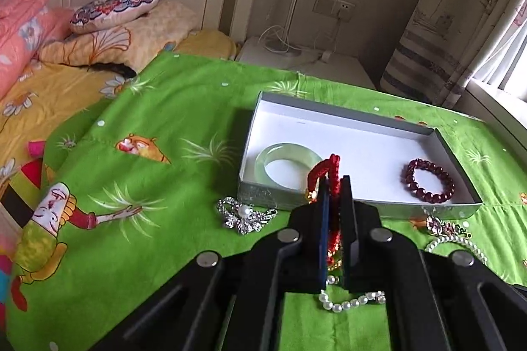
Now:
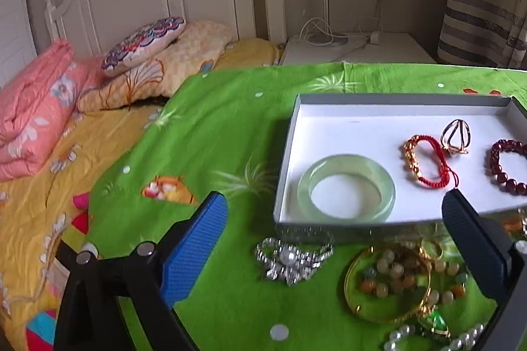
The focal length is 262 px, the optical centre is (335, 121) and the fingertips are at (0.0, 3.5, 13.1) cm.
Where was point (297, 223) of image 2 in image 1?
[258, 184]
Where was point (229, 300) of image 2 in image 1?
[191, 241]
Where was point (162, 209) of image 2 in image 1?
[135, 162]
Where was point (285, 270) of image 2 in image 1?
[240, 222]
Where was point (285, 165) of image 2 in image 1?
[247, 143]
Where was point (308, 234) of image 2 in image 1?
[263, 195]
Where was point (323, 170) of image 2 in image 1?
[275, 153]
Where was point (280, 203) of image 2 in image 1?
[242, 169]
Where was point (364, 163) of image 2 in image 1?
[308, 154]
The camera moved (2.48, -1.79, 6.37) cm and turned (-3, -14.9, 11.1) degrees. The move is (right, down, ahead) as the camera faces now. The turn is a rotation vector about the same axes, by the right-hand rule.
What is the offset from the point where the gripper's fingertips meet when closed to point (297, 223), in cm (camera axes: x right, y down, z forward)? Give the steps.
In image 1: (258, 184)
Lens distortion: small
With the camera's turn undone = (258, 184) rotated by (3, 14.9, -11.1) degrees = (340, 174)
Shift in y = 174 - 223 = -49 px
Pixels from centre = 174 - 121 = 53 px
Depth = (focal length * move down - pixels from centre * move ahead) / shift = (262 * (-1.79) - 53 * 6.37) / (-49) = (-468.98 - 337.61) / (-49) = -806.59 / (-49) = 16.5 cm
Right of the camera ~ -2.5 cm
Down from the camera ~ 6.8 cm
From the fingertips = (right, down, depth) - fingertips = (-2.5, 6.8, 16.5) - (0.0, 3.5, 13.1) = (-2.5, 3.3, 3.4) cm
Between the fingers? no
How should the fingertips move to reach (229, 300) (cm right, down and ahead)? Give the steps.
In image 1: (191, 241)
Lens distortion: too large to triangulate
Depth by eye ~ 13.8 cm
Right of the camera ~ -7.3 cm
Down from the camera ~ 12.3 cm
From the fingertips = (right, down, depth) - fingertips = (-7.3, 12.3, 13.8) - (0.0, 3.5, 13.1) = (-7.3, 8.8, 0.7) cm
Between the fingers? no
